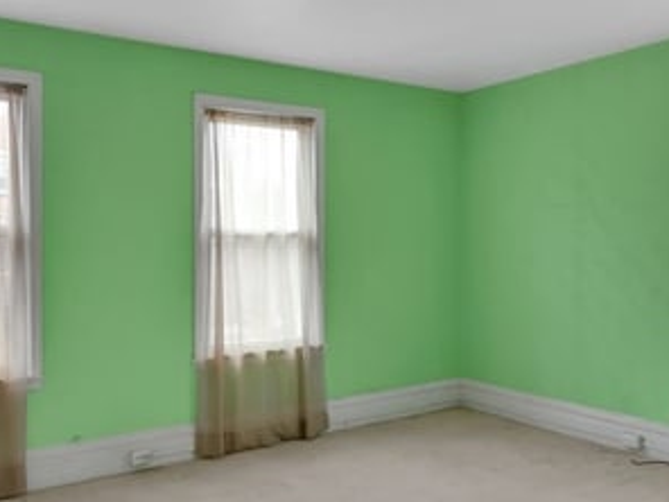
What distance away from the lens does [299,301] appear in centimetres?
527

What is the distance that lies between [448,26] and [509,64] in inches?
42.0

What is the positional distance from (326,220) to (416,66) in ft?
4.26

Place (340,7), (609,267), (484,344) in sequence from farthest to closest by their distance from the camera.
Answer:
(484,344) > (609,267) > (340,7)

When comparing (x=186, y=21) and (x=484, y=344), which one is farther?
(x=484, y=344)

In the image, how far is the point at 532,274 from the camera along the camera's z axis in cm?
552

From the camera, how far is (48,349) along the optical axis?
4.37 metres

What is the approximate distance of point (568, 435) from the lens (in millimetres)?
5142

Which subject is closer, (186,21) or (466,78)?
(186,21)

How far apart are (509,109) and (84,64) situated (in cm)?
309

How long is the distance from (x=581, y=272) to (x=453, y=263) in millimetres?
1286

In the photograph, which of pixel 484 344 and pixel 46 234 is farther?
pixel 484 344

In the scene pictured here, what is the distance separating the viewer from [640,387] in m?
4.69

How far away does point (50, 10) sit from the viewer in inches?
161

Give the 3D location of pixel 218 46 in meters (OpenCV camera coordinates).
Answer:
(-0.73, -1.31, 4.78)

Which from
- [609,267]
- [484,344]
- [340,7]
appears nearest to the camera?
[340,7]

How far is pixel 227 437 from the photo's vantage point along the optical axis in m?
4.95

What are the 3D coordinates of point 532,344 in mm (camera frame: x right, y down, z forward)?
(1515, 714, 5509)

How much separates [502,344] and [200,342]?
2.39 meters

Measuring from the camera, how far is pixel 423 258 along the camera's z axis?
5.96 metres

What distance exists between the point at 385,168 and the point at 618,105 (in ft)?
5.90

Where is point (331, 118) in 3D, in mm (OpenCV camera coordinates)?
(-11, -977, 5453)

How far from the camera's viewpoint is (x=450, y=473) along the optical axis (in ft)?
14.5
